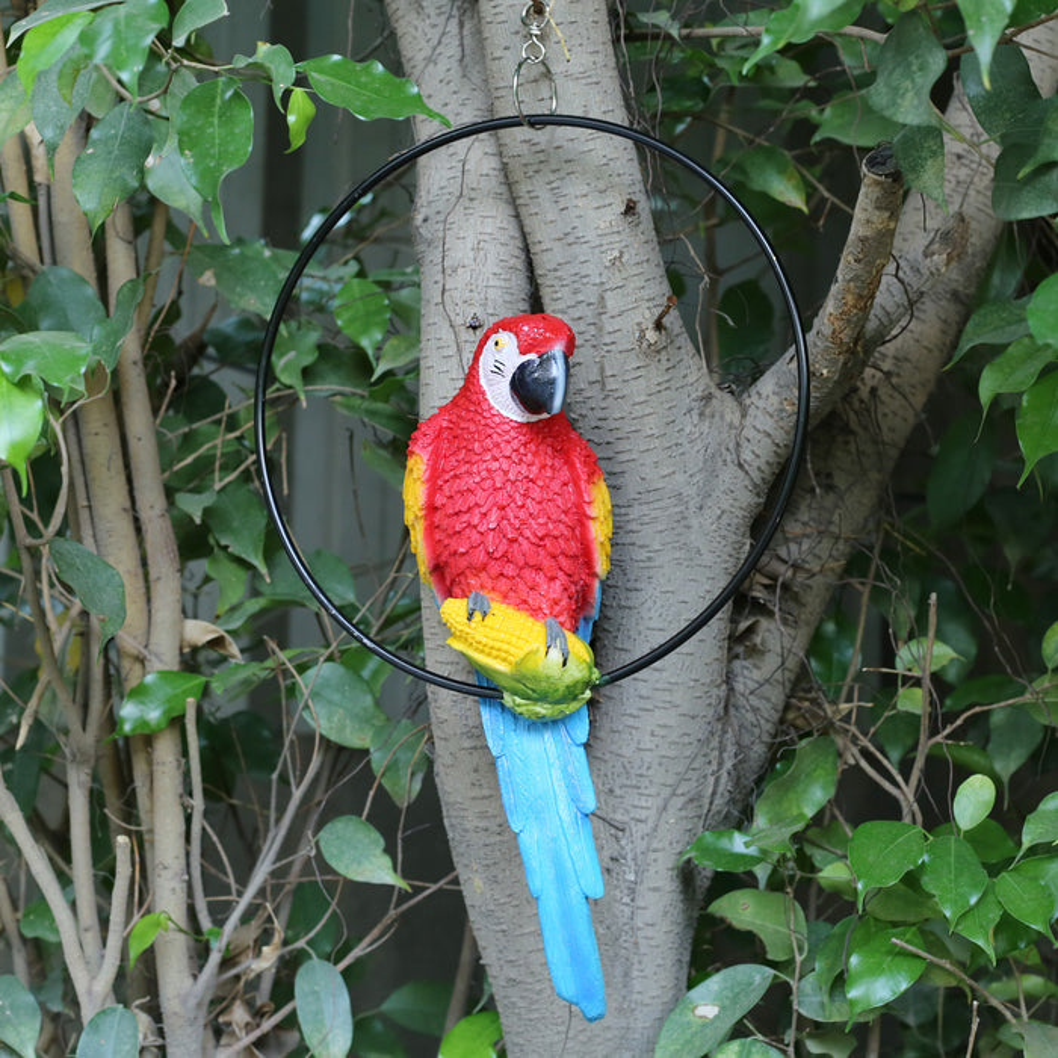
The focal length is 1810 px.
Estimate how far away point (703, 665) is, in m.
0.74
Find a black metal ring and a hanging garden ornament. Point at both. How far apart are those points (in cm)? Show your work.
Black metal ring: pixel (377, 182), depth ≈ 67.8 cm
Hanging garden ornament: pixel (526, 553), depth ≈ 66.3 cm
Difference in the image plane ≈ 15.0 cm
Depth difference = 67.8 - 66.3 = 1.5 cm
Straight-line distance = sqrt(difference in the image plane^2 + depth difference^2) = sqrt(15.0^2 + 1.5^2) = 15.1 cm
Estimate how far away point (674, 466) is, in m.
0.73
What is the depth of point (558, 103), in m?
0.71
